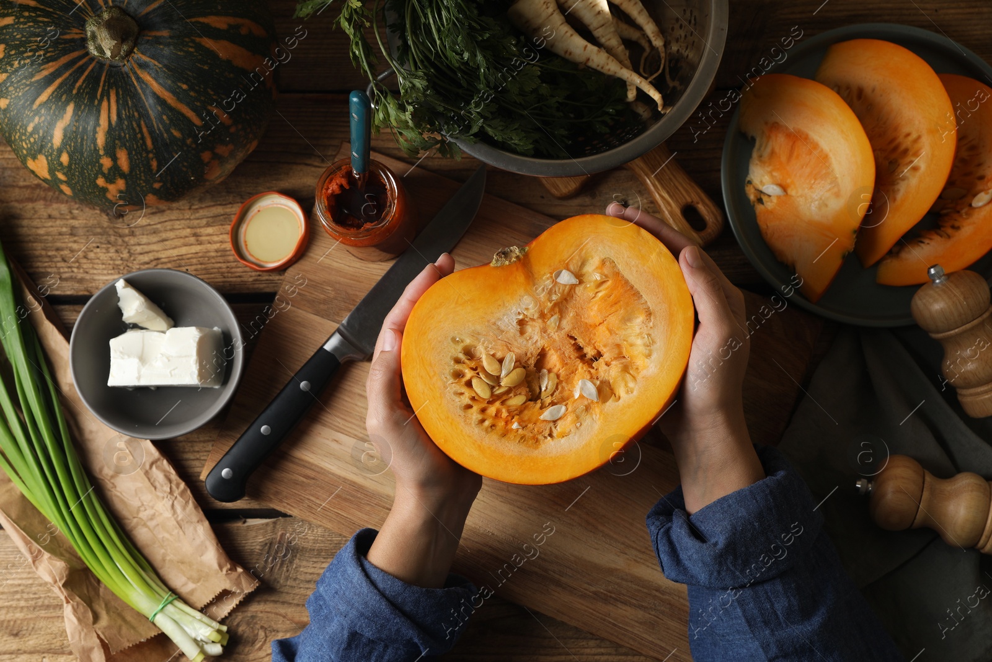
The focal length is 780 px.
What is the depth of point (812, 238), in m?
0.564
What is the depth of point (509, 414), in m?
0.502
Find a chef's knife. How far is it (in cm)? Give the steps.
Location: (343, 344)
Edge pixels: (212, 496), (483, 169)
Size in pixels = sqrt((483 - 212)**2 + (496 - 169)**2) = 425 px
Actual size ~ 32.5 cm
Depth = focal length * actual size / size in pixels = 780 * 32.5 / 425 = 59.6 cm
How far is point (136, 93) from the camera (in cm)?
55.2
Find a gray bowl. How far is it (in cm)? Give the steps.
Location: (161, 400)
Edge pixels: (101, 420), (212, 289)
Size in pixels = sqrt((212 - 101)**2 + (420 - 289)**2) = 172 px
Actual size ~ 13.4 cm
Depth = focal length * actual size / size in pixels = 780 * 13.4 / 172 = 60.8 cm
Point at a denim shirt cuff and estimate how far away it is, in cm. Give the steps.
Location: (736, 529)
Edge pixels: (659, 557), (813, 505)
Size in pixels = sqrt((813 - 659)**2 + (557 - 505)**2) = 163 px
Actual size ~ 10.9 cm
Depth = focal length * actual size / size in pixels = 780 * 10.9 / 163 = 52.2 cm
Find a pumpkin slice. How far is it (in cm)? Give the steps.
Location: (550, 352)
Edge pixels: (424, 425), (682, 276)
Size in pixels = sqrt((682 - 424)**2 + (425 - 276)**2) = 298 px
Actual size ~ 18.9 cm
Depth = focal length * actual size / size in pixels = 780 * 18.9 / 298 = 49.5 cm
